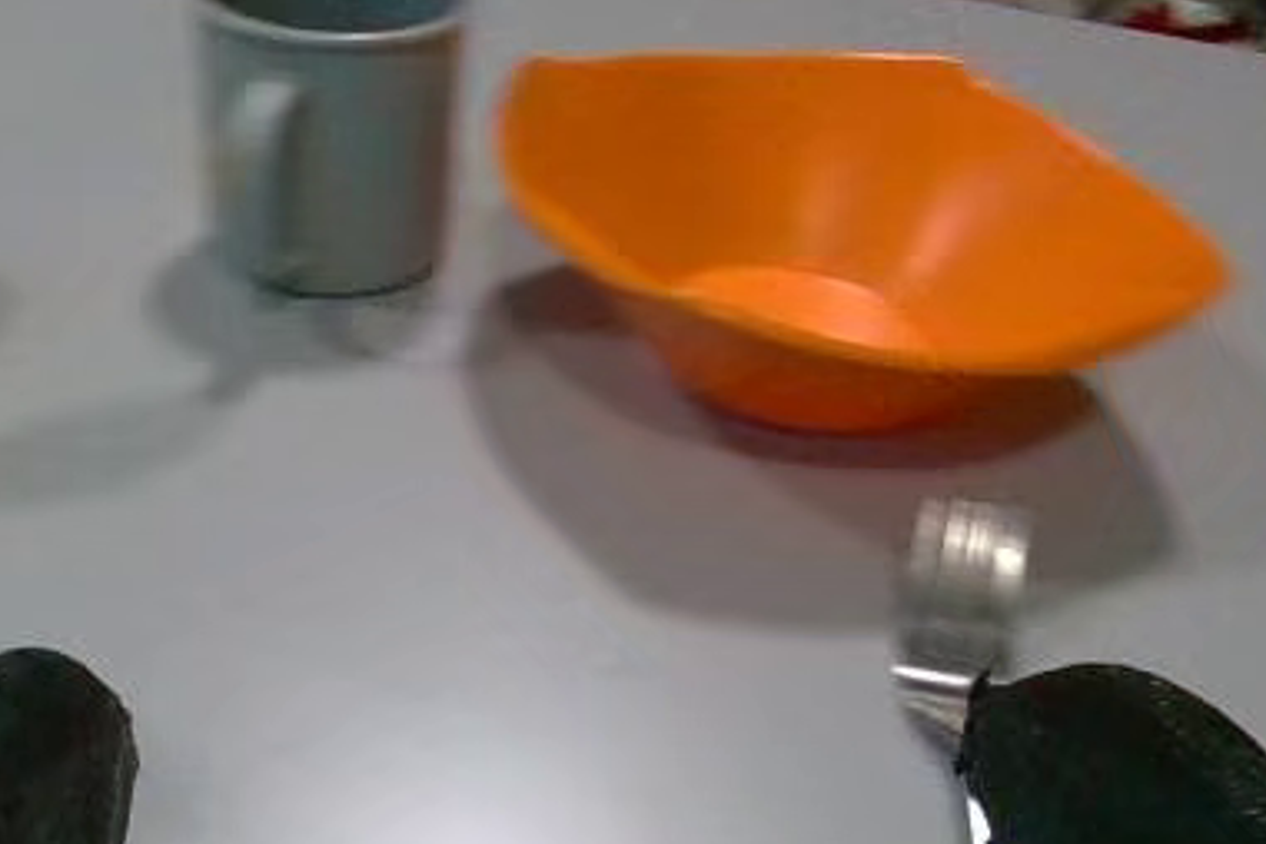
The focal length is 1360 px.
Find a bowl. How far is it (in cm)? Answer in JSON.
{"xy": [845, 237], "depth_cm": 43.4}
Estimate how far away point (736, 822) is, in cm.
27.7
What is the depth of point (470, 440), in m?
0.372
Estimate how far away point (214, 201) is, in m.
0.405
